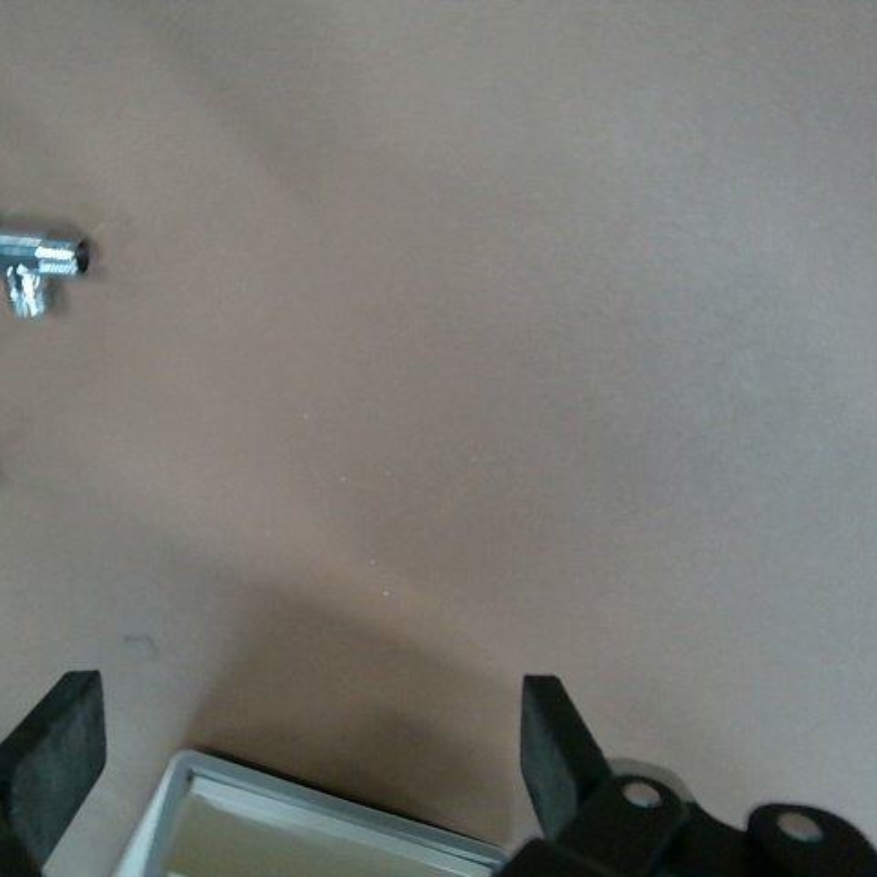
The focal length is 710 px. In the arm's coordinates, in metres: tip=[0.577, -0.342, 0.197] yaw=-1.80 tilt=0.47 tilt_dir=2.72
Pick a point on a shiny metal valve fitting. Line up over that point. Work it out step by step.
Shiny metal valve fitting: at (19, 254)
Spot straight below the gripper: (373, 352)
Error right in the picture ≈ -0.154 m
Error up in the picture ≈ 0.051 m
Picture right, in the arm's axes = (cos(yaw), sin(yaw)) = (cos(-1.80), sin(-1.80)) = (-0.227, -0.974)
Picture up, in the arm's axes = (-sin(yaw), cos(yaw)) = (0.974, -0.227)
Move = error right × picture right + error up × picture up = -0.154 × (-0.227, -0.974) + 0.051 × (0.974, -0.227) = (0.085, 0.138) m
New position = tip + move = (0.577, -0.342) + (0.085, 0.138) = (0.662, -0.204) m
Distance to move = √(0.085² + 0.138²) = 0.162 m
Lined up already (within 0.02 m)? 0.162 ≥ 0.02, so no
